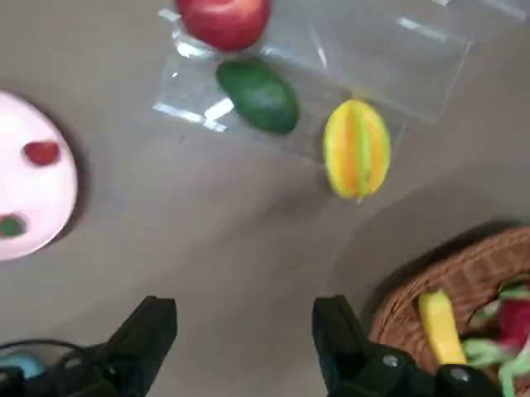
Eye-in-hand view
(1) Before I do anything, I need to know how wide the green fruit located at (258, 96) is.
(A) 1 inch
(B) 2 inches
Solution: B
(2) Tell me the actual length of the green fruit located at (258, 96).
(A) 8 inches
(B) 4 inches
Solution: B
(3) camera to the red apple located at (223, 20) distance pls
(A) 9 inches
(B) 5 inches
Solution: A
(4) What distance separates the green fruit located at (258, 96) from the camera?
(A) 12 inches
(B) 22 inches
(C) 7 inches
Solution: A
